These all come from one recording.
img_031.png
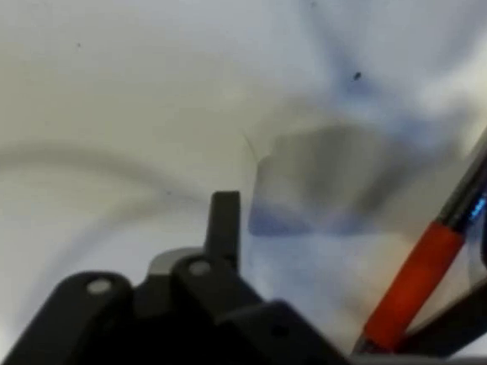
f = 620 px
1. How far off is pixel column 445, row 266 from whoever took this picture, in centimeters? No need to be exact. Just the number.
18
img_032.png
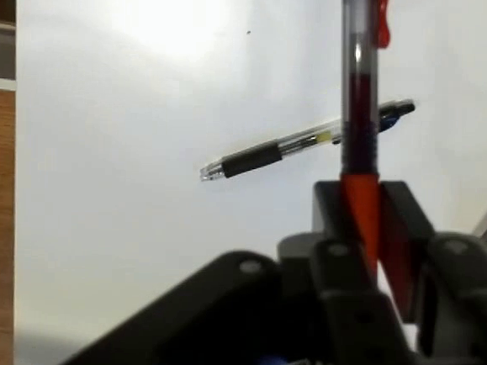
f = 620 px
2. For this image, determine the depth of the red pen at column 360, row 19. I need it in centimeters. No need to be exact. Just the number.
16
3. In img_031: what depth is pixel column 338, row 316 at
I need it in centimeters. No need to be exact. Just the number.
19
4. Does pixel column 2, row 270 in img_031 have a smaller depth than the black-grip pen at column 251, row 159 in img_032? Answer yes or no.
yes
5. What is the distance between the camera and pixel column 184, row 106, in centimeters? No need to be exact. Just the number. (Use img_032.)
39
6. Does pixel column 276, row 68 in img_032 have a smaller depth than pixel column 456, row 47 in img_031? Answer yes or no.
no
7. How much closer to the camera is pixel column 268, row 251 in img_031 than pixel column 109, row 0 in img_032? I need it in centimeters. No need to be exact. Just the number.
16
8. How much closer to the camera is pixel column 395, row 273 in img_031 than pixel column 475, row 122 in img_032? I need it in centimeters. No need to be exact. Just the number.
21
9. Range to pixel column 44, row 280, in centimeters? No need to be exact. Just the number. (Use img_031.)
19
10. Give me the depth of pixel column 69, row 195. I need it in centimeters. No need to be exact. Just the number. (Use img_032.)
42
